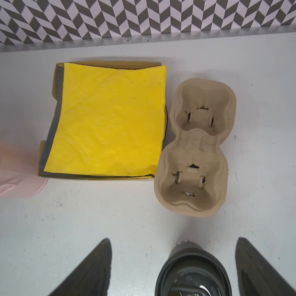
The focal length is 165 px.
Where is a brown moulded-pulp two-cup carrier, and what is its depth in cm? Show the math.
Position in the image: (195, 138)
Edges: (185, 215), (208, 79)
Size in the image = sqrt((208 - 185)**2 + (215 - 79)**2) = 138 px
Physical size ~ 21.5 cm
Distance = focal length * physical size / size in the image = 165 * 21.5 / 138 = 25.7 cm
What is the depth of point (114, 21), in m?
0.376
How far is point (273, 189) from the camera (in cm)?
31.3
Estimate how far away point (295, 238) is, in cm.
29.2
